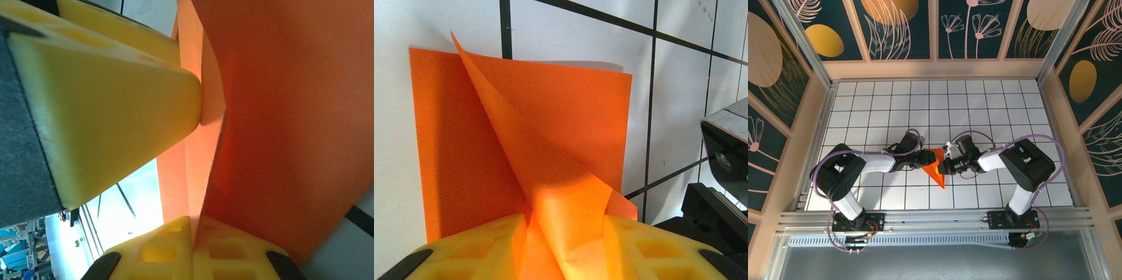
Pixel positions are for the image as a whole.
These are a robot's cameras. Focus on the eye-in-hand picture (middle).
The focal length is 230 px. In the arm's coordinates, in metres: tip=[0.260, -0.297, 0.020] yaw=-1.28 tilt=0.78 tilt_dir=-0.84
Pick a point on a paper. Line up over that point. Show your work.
Paper: at (462, 146)
Spot straight below the gripper: (563, 225)
Error right in the picture ≈ -0.034 m
Error up in the picture ≈ 0.035 m
Picture right, in the arm's axes = (cos(yaw), sin(yaw)) = (cos(-1.28), sin(-1.28)) = (0.287, -0.958)
Picture up, in the arm's axes = (-sin(yaw), cos(yaw)) = (0.958, 0.287)
Move = error right · picture right + error up · picture up = -0.034 · (0.287, -0.958) + 0.035 · (0.958, 0.287) = (0.024, 0.043) m
New position = tip + move = (0.260, -0.297) + (0.024, 0.043) = (0.284, -0.254) m
Length of the move = √(0.024² + 0.043²) = 0.049 m
Lined up before the move (within 0.02 m)? 0.049 ≥ 0.02, so no
